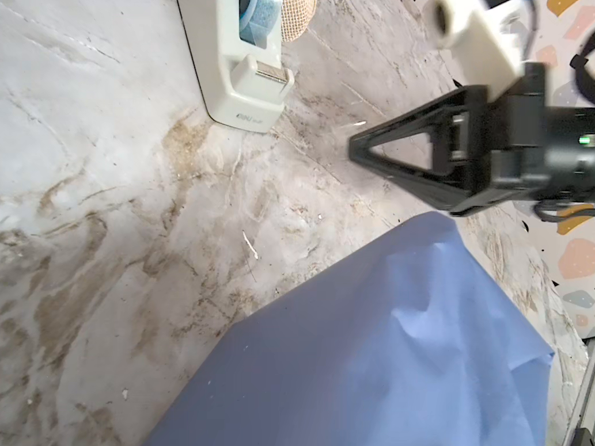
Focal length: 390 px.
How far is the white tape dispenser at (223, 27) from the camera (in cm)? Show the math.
Real span ≈ 6.4 cm
Endpoints: (185, 32), (278, 22)
Span in pixels = √((278 - 185)² + (32 - 22)²) = 94 px
Depth = focal length · real span / span in pixels = 390 · 6.4 / 94 = 26.6 cm
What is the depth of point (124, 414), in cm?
17.3
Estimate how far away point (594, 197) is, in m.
0.242
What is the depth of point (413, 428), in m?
0.091
